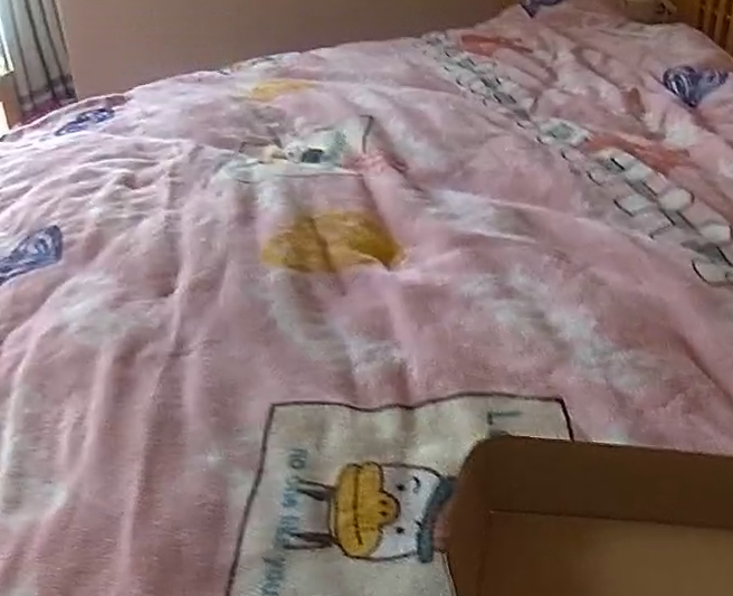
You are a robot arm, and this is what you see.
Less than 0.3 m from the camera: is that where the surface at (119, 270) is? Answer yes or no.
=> no
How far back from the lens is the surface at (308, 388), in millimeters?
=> Its depth is about 447 mm.
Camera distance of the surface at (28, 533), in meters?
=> Roughly 0.365 m from the viewpoint.
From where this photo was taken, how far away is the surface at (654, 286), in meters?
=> That's 0.488 m.
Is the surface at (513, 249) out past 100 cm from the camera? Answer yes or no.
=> no
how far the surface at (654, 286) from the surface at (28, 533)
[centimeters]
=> Roughly 46.4 cm.
